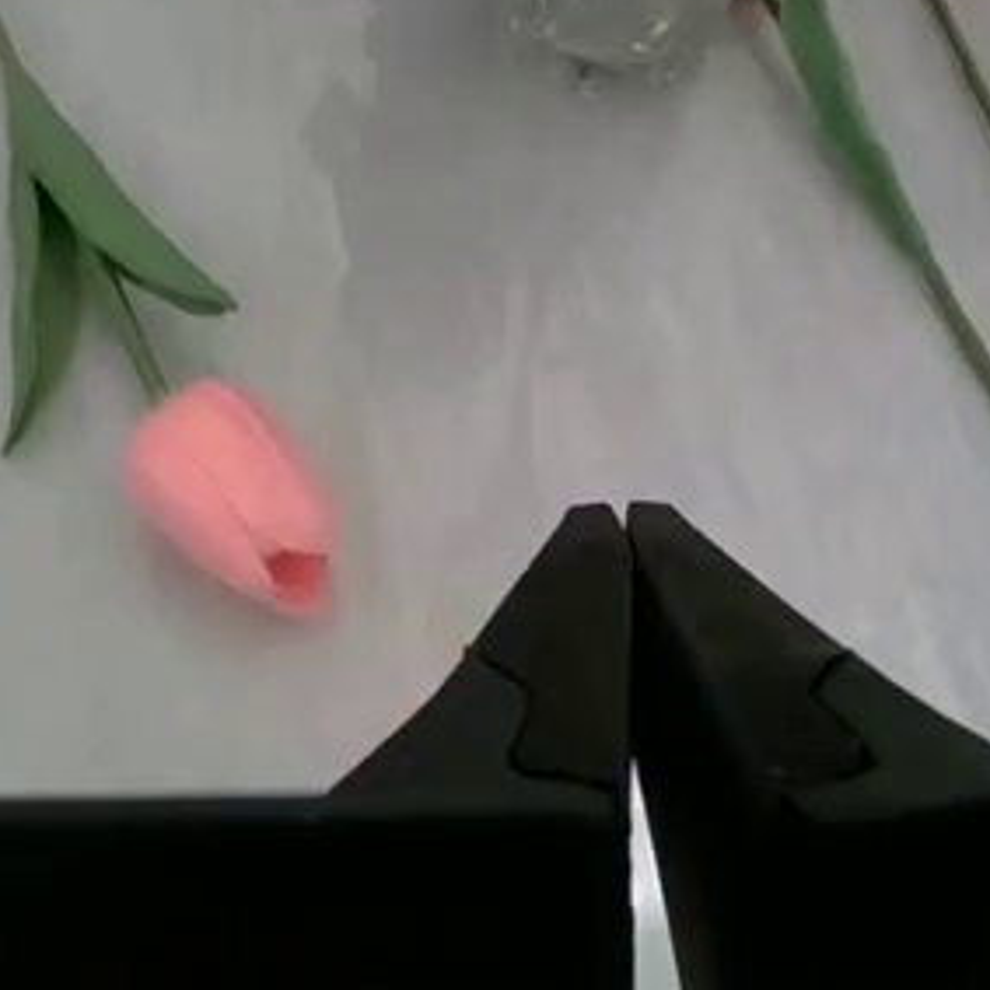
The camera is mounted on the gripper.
> What's the biggest dimension of the pink tulip bud, in mm? A rough figure will do.
50 mm
> From this photo, how wide is the pink tulip bud, in mm? A rough figure will do.
29 mm
> What's the camera's distance to the pink tulip bud, in mm? A rough figure will do.
215 mm
